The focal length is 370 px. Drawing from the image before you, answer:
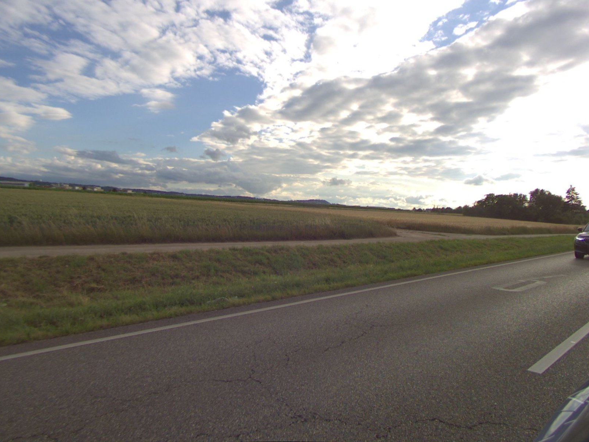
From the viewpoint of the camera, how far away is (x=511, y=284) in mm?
8668

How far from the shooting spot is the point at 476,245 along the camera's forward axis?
2121 centimetres

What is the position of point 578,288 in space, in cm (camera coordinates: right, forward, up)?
(625, 820, -143)

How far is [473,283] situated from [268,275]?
502cm

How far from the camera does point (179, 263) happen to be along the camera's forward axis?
972 cm

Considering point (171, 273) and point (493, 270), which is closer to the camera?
point (171, 273)

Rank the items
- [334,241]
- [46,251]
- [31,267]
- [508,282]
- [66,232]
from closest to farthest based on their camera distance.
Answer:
[31,267] → [508,282] → [46,251] → [66,232] → [334,241]

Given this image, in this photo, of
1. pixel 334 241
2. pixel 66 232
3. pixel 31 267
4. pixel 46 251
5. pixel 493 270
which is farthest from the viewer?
pixel 334 241

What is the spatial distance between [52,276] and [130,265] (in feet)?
5.51

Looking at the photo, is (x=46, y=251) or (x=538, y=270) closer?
(x=46, y=251)

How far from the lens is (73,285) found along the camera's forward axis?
765cm

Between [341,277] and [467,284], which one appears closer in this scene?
[467,284]

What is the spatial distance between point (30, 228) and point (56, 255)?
3.06 meters

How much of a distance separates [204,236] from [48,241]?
539 cm

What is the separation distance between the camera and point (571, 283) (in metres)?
8.76

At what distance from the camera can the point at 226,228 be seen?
15.6 meters

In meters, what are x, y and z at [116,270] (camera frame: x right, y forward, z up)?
(-4.22, 8.55, -1.14)

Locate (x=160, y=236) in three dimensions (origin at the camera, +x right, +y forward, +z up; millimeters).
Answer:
(-5043, 13672, -564)

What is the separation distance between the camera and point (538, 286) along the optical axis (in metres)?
8.33

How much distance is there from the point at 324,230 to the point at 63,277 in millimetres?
13591

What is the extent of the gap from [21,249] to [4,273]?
3.36m

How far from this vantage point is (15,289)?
7.01 metres

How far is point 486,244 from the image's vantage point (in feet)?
72.2
